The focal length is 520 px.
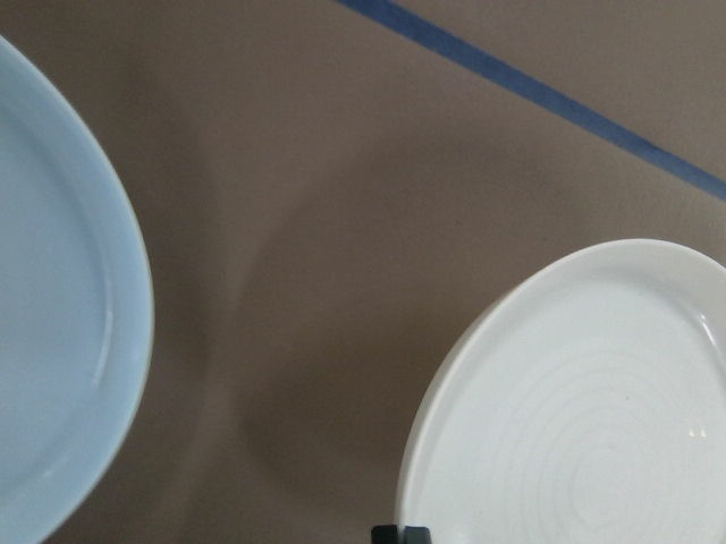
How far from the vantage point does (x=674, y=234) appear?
0.908 ft

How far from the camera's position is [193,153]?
17.8cm

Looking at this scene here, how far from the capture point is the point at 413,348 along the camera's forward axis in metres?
0.223

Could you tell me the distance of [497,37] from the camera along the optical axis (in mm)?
217

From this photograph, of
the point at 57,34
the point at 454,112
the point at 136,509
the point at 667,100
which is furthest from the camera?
the point at 667,100

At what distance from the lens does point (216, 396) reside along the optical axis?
0.193 m

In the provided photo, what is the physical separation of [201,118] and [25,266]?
2.94 inches

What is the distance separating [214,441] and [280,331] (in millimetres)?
48

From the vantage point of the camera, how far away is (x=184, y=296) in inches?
7.24

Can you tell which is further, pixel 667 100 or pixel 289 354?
pixel 667 100

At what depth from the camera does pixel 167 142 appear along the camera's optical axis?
0.571 ft

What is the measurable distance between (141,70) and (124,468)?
138 millimetres

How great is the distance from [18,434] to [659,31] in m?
0.331

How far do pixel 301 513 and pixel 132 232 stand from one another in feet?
0.426

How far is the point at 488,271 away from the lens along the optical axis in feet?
0.762

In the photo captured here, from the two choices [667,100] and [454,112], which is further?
[667,100]

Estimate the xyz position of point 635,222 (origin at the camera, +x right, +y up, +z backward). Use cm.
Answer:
(14.5, 3.8, -26.4)

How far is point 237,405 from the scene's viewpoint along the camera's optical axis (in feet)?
0.646

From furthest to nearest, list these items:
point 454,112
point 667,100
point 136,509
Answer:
point 667,100 > point 454,112 > point 136,509

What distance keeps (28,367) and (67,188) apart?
0.192 ft

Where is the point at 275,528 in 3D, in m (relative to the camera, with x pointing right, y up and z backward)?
(-0.033, -0.095, -0.209)

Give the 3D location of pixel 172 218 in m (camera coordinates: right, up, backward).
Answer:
(-0.063, 0.027, -0.179)
